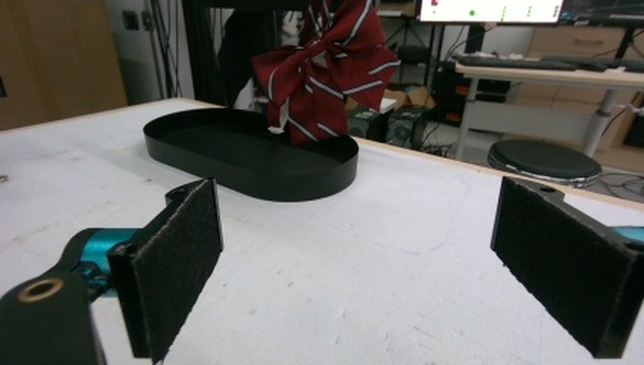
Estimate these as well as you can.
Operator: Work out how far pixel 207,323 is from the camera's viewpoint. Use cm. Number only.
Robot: 19.5
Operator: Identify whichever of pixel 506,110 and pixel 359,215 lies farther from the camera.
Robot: pixel 506,110
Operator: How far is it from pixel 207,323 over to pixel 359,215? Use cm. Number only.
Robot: 16.1
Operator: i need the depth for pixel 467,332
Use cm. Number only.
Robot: 19.4
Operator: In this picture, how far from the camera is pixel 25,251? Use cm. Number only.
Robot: 24.7
